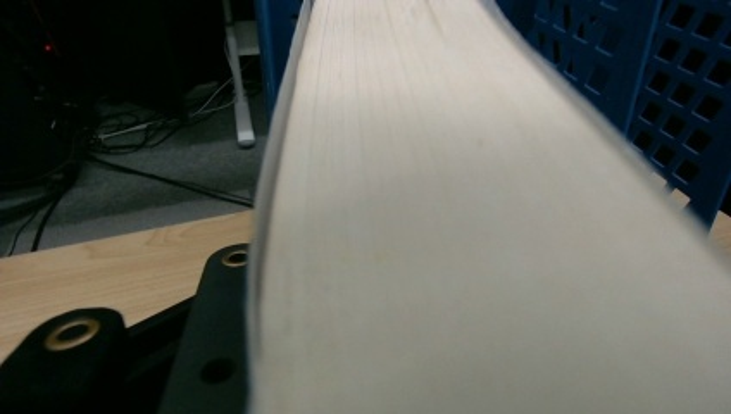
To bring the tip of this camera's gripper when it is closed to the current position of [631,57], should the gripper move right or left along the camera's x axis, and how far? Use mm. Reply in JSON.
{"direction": "right", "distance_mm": 116}

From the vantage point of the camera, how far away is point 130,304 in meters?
0.294

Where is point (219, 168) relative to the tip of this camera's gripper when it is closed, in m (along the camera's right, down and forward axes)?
(-0.578, -0.150, 1.364)

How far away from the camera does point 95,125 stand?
1.595 m

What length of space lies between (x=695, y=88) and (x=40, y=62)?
5.804 ft

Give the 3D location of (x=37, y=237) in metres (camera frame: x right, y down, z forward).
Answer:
(-1.019, 0.092, 1.151)

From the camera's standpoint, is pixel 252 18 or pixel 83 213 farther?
pixel 252 18

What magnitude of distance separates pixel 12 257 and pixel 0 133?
116.9 cm

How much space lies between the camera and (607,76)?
0.183m

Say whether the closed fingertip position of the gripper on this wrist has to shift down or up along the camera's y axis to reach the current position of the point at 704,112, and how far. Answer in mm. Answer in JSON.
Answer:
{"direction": "up", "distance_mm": 52}

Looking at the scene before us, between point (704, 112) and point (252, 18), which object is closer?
point (704, 112)

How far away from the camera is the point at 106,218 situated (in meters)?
1.231

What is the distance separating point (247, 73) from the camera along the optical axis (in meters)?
1.953

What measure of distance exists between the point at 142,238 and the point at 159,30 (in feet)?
4.071

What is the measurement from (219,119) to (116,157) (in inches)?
18.15

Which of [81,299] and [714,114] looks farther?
[81,299]

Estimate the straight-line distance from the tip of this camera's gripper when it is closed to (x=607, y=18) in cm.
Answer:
15.9

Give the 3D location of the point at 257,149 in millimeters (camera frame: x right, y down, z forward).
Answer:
(-458, -248, 1592)

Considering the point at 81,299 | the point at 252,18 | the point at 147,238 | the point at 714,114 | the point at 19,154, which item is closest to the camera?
the point at 714,114

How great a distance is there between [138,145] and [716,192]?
1.788 m

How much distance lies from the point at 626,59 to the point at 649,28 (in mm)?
14

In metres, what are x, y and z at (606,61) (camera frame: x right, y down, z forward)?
(0.118, -0.072, 0.182)

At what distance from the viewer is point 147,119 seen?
170.8cm

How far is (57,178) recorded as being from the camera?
1.303 meters

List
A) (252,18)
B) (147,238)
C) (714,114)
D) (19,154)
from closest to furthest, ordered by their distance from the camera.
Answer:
(714,114) < (147,238) < (19,154) < (252,18)

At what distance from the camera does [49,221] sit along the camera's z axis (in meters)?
1.207

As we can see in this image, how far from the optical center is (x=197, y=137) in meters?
1.632
